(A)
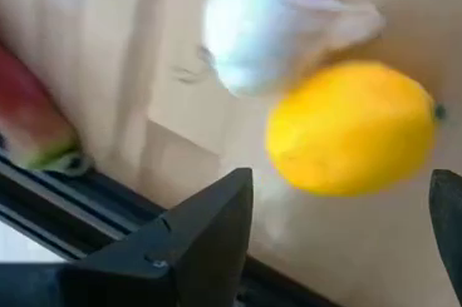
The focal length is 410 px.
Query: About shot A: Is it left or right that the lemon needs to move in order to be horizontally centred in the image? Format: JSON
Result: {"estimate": "left"}
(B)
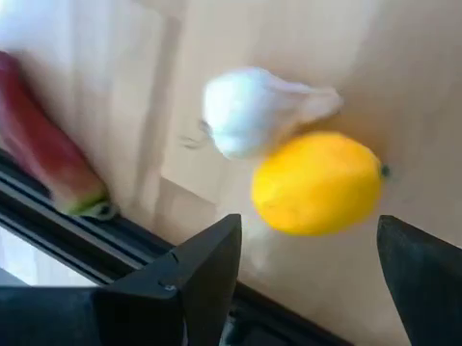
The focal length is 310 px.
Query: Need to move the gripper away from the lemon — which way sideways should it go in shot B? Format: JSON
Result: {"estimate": "left"}
